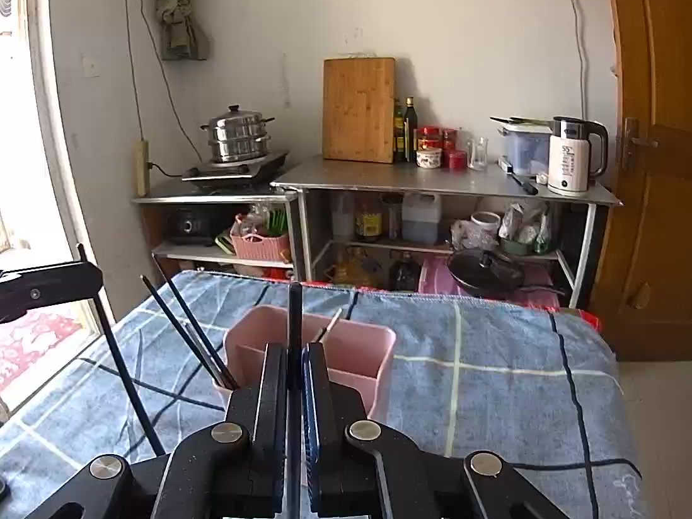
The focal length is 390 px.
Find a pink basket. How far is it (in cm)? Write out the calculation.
Pixel: (262, 248)
Edges: (234, 249), (290, 248)
Apparent size = sqrt((290 - 234)**2 + (249 - 248)**2) = 56 px
True size ~ 22.3 cm
Depth = focal length * true size / apparent size = 390 * 22.3 / 56 = 155.3 cm
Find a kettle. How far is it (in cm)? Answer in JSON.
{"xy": [570, 174], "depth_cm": 94.8}
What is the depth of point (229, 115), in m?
1.458
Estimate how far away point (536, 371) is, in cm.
42.2
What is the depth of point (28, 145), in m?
1.249
